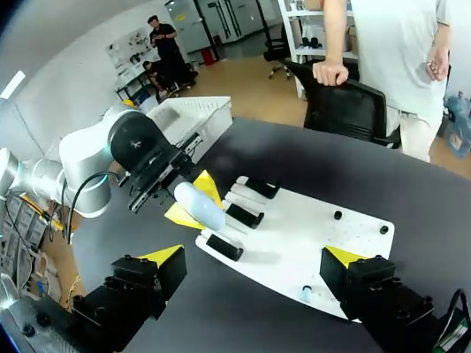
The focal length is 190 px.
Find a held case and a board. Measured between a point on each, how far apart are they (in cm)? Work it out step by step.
Held case: pixel (198, 206), depth ≈ 15.0 cm
Board: pixel (296, 243), depth ≈ 26.4 cm
Offset in the image plane ≈ 12.7 cm
Depth offset = 26.4 − 15.0 = 11.4 cm
Straight-line distance = √(offset in the image plane² + depth offset²) = √(12.7² + 11.4²) = 17.1 cm
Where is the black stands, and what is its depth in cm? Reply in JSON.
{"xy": [244, 215], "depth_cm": 28.8}
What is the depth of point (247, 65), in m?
3.127
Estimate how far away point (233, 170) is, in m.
0.395
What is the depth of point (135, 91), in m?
2.952
